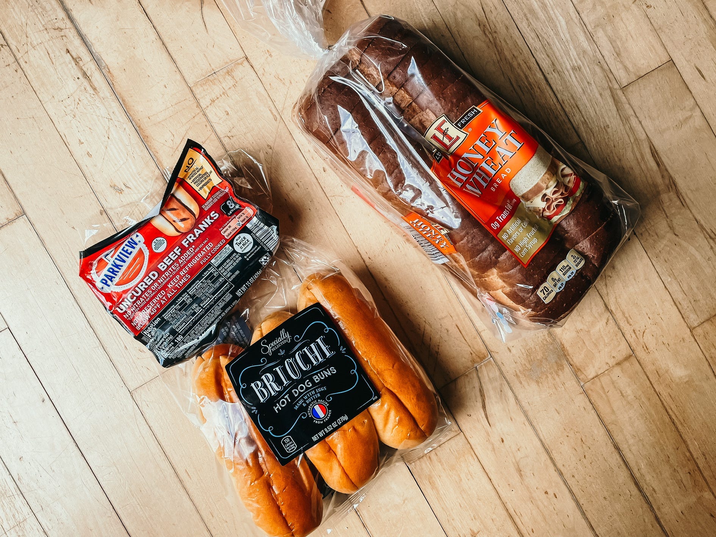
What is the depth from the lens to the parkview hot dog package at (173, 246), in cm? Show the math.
Edge pixels: (252, 203), (128, 333)
Physical span across the view ≈ 13.8 cm
Apparent span = √((252 - 128)² + (333 - 203)²) = 180 px
Focal length ≈ 570 px
Distance = focal length × physical span / apparent span = 570 × 13.8 / 180 = 43.7 cm
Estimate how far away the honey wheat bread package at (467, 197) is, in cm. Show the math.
Edge pixels: (324, 54), (589, 288)
Physical span across the view ≈ 26.2 cm
Apparent span = √((589 - 324)² + (288 - 54)²) = 354 px
Distance = focal length × physical span / apparent span = 570 × 26.2 / 354 = 42.2 cm
